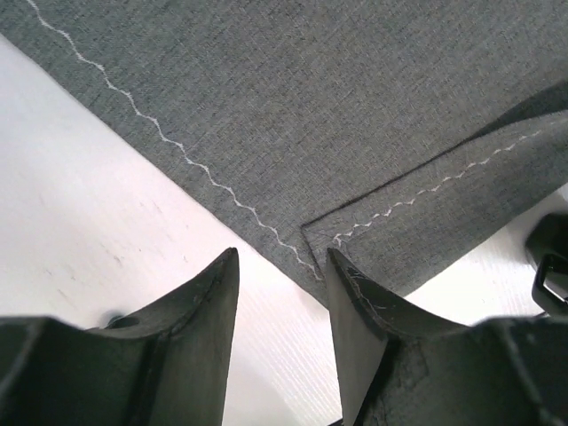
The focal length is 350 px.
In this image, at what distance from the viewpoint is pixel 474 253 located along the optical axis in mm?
300

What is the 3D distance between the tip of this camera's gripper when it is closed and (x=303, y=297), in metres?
0.147

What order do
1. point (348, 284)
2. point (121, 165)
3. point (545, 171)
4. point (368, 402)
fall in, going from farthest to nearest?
1. point (545, 171)
2. point (121, 165)
3. point (348, 284)
4. point (368, 402)

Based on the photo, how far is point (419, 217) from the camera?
0.902 feet

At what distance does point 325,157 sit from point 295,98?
4.5 centimetres

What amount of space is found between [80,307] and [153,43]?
195 mm

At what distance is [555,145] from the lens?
0.273 metres

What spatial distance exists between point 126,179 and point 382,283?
211 millimetres

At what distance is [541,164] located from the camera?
0.278m

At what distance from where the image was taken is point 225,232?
9.96 inches

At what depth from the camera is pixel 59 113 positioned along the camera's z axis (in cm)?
20.7

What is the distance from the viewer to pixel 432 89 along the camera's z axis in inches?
9.43

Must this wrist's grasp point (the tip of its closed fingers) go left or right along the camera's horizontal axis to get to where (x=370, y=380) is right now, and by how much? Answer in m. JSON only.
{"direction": "right", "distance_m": 0.020}

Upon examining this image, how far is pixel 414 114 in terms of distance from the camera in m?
0.244

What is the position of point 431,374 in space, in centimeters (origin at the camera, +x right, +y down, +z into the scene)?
(2.1, 2.3, 5.0)

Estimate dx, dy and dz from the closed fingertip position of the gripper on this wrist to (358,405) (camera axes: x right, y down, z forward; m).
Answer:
(0.020, 0.028, -0.065)

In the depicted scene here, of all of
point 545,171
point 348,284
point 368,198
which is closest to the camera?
point 348,284

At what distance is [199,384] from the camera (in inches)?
3.14

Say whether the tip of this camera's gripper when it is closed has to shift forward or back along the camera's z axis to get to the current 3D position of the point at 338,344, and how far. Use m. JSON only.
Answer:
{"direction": "back", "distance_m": 0.034}

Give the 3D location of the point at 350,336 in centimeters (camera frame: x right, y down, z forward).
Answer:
(1.7, 3.4, 9.4)

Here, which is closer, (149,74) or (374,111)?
(149,74)

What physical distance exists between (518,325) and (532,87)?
289 mm

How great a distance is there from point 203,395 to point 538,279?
0.844ft

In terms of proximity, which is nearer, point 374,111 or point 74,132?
point 74,132

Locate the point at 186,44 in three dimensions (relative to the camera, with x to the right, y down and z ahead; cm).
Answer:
(-6.0, -10.1, 20.5)

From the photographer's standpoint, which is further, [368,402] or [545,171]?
[545,171]
